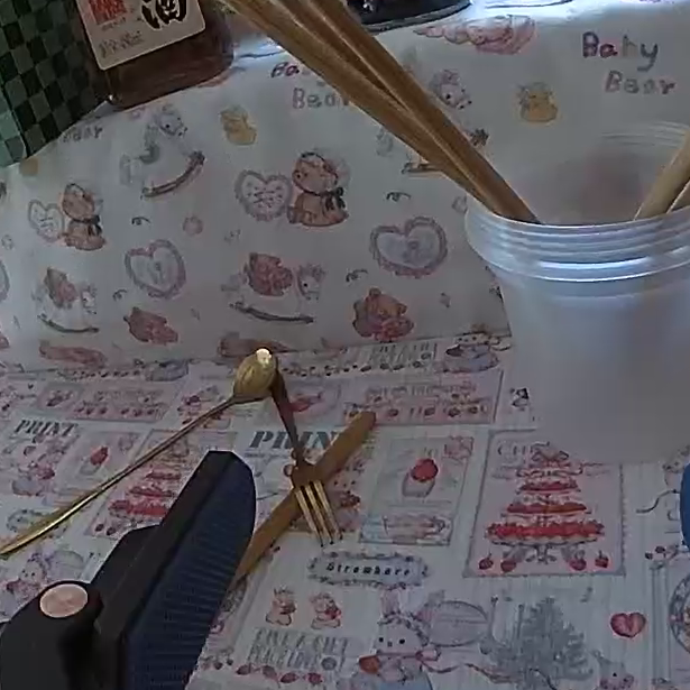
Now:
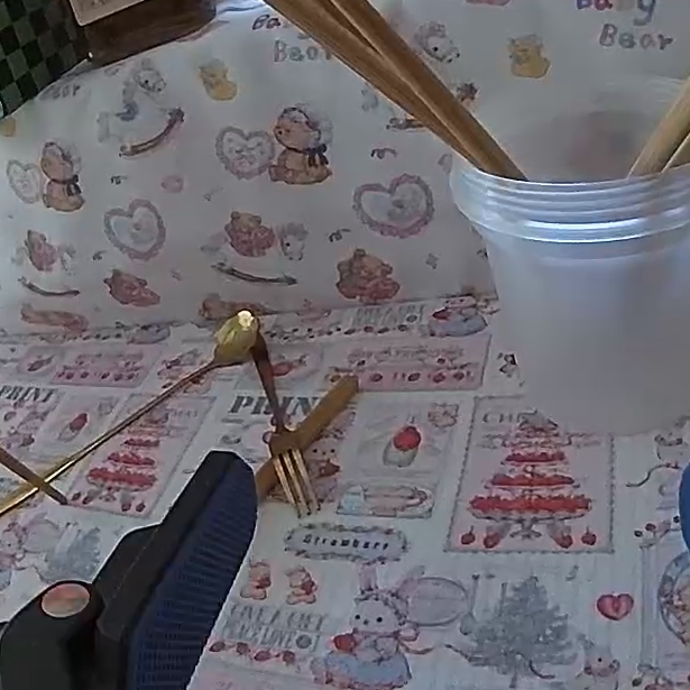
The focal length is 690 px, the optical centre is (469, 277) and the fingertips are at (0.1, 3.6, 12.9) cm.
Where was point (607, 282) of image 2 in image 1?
[614, 318]
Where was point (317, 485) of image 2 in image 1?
[338, 515]
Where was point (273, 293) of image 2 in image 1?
[290, 331]
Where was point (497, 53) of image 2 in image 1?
[507, 99]
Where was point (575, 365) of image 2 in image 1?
[585, 398]
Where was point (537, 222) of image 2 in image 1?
[548, 262]
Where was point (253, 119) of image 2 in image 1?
[271, 163]
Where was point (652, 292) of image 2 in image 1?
[658, 327]
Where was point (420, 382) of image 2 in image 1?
[435, 416]
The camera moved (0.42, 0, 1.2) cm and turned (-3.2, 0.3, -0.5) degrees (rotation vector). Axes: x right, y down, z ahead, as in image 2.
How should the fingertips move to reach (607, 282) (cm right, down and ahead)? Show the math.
Same point in image 1: (614, 318)
Lens distortion: small
Corrected for the turn = (614, 318) rotated by (3.2, -0.3, 0.5) degrees = (610, 281)
Parallax in x = 610 - 607 = 3 px, too small to triangulate
Depth ≈ 19.8 cm
Right of the camera = (x - centre x) × depth / focal length = (607 - 469) × 19.8 / 690 = 4.0 cm
Down from the camera = (y - centre y) × depth / focal length = (282 - 277) × 19.8 / 690 = 0.1 cm
From the fingertips = (right, down, depth) - fingertips = (4.0, 0.1, 19.8) - (0.1, 3.6, 12.9) = (3.9, -3.5, 6.9) cm
Between the fingers? no
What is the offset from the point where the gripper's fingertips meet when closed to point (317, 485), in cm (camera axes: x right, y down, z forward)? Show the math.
Same point in image 1: (338, 515)
Lens distortion: noticeable, but triangulation still works here
Corrected for the turn = (338, 515) rotated by (3.2, -0.3, 0.5) degrees = (335, 472)
Parallax in x = 335 - 317 = 18 px
Pixels from centre = 335 - 469 = -134 px
Depth = (focal length × move right - pixels from centre × move ahead) / parallax = (690 × 0.42 - (-134) × 1.2) / 18 = (289.8 - (-160.8)) / 18 = 450.6 / 18 = 25.0 cm
Right of the camera ≈ -5.8 cm
Down from the camera ≈ 7.9 cm
From the fingertips = (right, down, depth) - fingertips = (-5.8, 7.9, 25.0) - (0.1, 3.6, 12.9) = (-5.9, 4.3, 12.1) cm
Between the fingers? no
